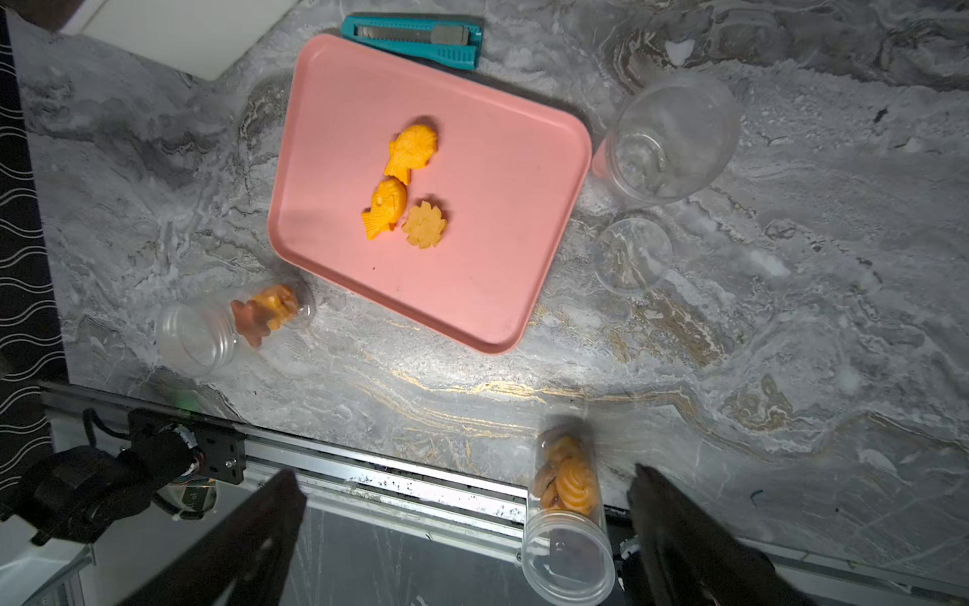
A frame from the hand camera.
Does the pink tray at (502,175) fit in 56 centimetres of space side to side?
Yes.
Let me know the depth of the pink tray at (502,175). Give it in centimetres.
The camera is 32.2 centimetres from the pink tray at (502,175).
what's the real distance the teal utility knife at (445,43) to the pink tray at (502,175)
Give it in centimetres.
My estimate is 11.8 centimetres.
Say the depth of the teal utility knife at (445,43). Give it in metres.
About 0.304 metres.
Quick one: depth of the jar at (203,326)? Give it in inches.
I'd estimate 11.4 inches.
